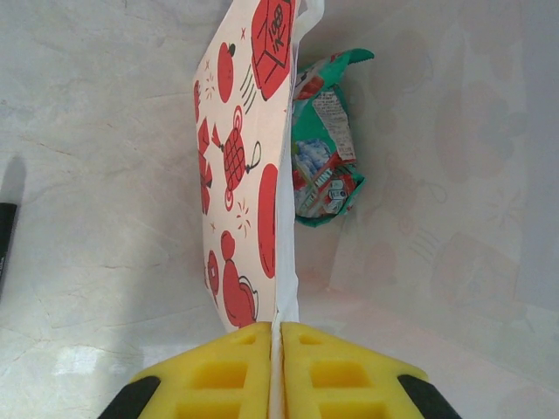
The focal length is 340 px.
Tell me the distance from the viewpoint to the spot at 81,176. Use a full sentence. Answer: Looking through the camera, the spot at 81,176 is about 28.9 cm away.
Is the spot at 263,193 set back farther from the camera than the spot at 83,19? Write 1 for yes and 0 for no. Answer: 0
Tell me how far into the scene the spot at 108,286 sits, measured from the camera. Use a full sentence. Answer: The spot at 108,286 sits 30.0 cm from the camera.
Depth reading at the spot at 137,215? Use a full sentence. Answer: The distance between the camera and the spot at 137,215 comes out to 30.6 cm.
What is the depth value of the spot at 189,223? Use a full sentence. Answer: From the look of it, the spot at 189,223 is 32.2 cm from the camera.
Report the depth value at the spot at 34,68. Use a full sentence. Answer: The spot at 34,68 is at a depth of 27.3 cm.
